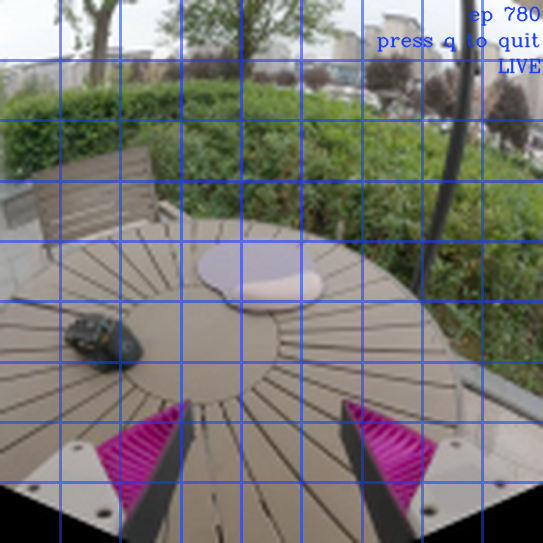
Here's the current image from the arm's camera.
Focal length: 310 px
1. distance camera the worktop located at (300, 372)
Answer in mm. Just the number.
408
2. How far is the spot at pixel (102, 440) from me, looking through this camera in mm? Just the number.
284
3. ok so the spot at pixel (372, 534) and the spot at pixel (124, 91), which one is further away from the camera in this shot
spot at pixel (124, 91)
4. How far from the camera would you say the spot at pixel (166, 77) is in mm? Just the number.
4607
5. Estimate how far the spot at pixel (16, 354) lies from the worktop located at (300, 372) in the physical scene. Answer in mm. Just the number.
440
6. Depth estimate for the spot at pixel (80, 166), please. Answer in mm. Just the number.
959
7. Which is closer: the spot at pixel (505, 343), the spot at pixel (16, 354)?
spot at pixel (16, 354)
